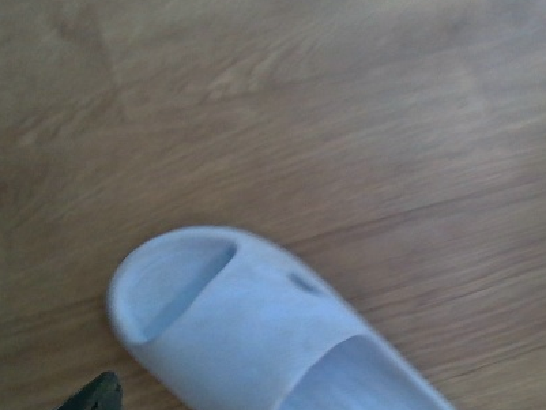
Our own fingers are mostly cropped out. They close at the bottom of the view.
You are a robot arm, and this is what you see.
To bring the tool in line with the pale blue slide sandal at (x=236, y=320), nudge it left.
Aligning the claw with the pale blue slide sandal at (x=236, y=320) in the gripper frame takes 43 millimetres to the left and 96 millimetres down.
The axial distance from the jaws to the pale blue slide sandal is 158 millimetres.
